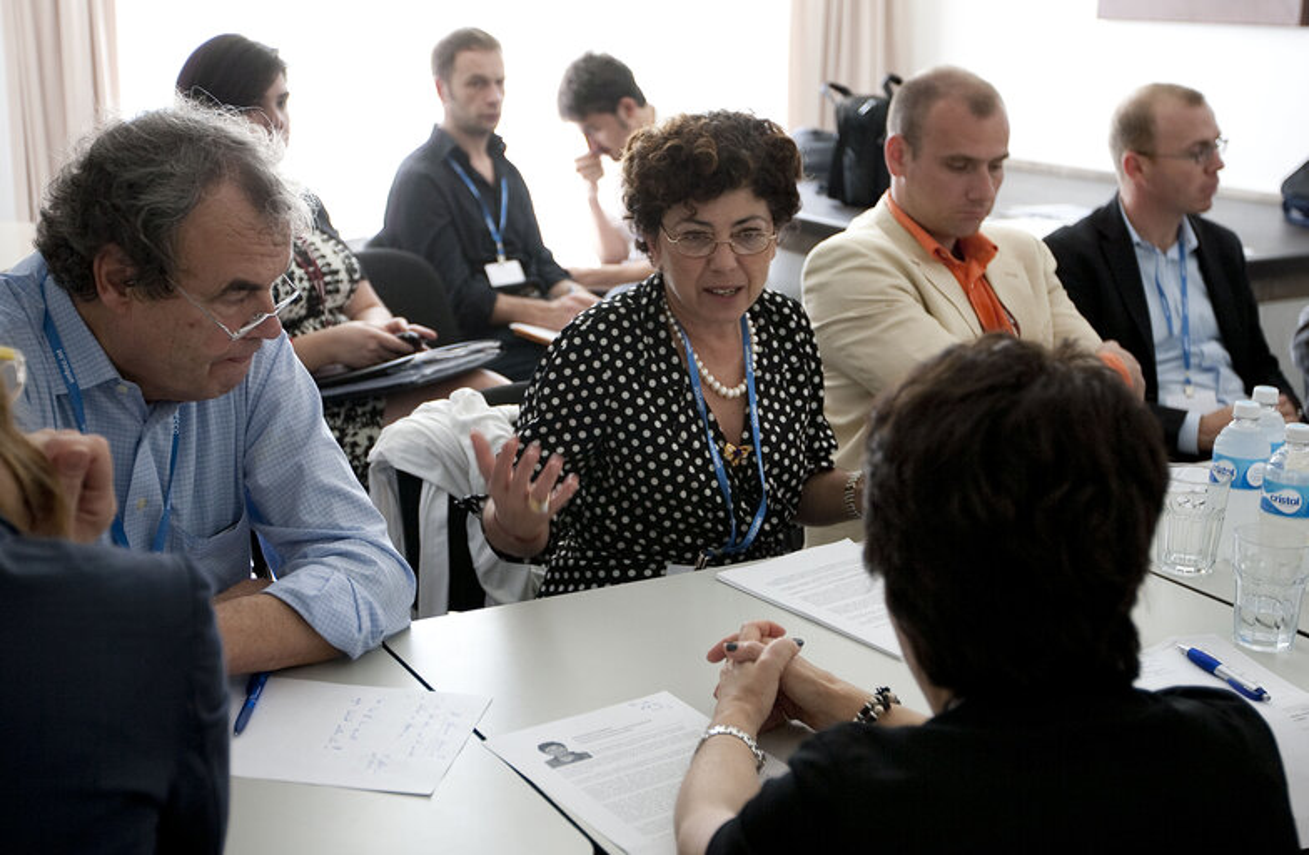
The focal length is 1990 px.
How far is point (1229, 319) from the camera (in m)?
3.66
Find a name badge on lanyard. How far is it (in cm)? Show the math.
Pixel: (501, 263)
Edges: (453, 157), (513, 286)
Span in pixels = √((513 − 453)² + (286 − 157)²) = 142 px
Physical span ≈ 32.1 cm
Depth = focal length × physical span ÷ span in pixels = 1990 × 32.1 ÷ 142 = 449.9 cm
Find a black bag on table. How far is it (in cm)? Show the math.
Pixel: (860, 146)
Edges: (854, 204), (889, 74)
Span in pixels = √((889 − 854)² + (204 − 74)²) = 135 px
Physical span ≈ 31.4 cm
Depth = focal length × physical span ÷ span in pixels = 1990 × 31.4 ÷ 135 = 462.9 cm
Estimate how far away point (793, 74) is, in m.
6.29
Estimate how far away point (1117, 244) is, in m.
3.62
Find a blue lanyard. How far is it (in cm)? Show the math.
Pixel: (82, 426)
Edges: (42, 283), (166, 543)
Span in pixels = √((166 − 42)² + (543 − 283)²) = 288 px
Physical span ≈ 34.0 cm
Depth = focal length × physical span ÷ span in pixels = 1990 × 34.0 ÷ 288 = 234.9 cm
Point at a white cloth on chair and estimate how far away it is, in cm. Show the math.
Pixel: (443, 480)
Edges: (428, 401), (488, 605)
Span in pixels = √((488 − 428)² + (605 − 401)²) = 213 px
Physical span ≈ 29.7 cm
Depth = focal length × physical span ÷ span in pixels = 1990 × 29.7 ÷ 213 = 277.5 cm
